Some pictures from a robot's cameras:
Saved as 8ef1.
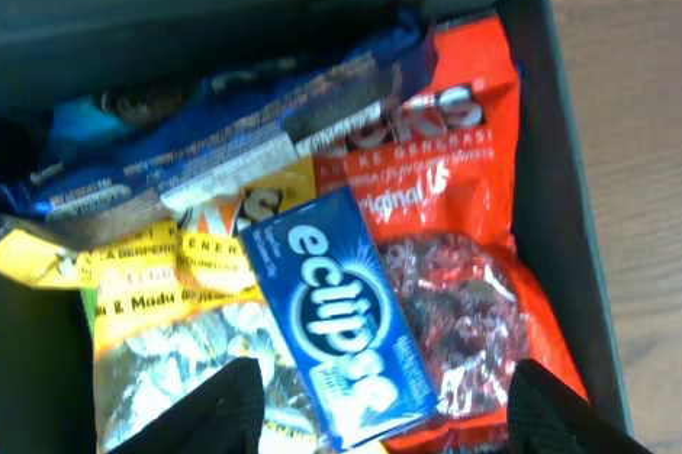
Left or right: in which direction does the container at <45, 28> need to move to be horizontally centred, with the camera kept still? Right.
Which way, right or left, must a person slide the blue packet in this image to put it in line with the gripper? Right.
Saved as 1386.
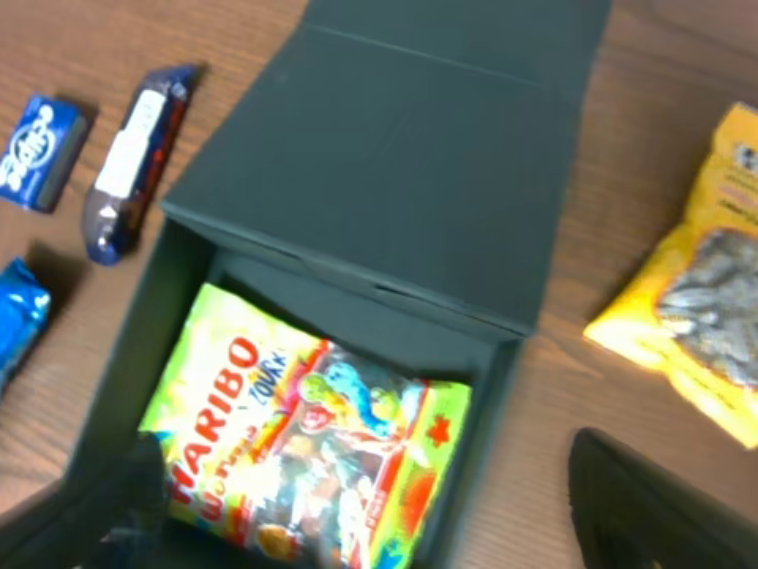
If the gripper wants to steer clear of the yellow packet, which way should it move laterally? Left.
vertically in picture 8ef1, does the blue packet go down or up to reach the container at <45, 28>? Up.
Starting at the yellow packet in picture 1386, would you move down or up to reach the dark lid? Up.
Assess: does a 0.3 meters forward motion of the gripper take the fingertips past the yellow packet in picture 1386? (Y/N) Y.
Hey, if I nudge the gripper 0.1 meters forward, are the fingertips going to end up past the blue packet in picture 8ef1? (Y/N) Y.
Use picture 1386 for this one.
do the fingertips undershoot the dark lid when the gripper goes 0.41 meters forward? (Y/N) N.
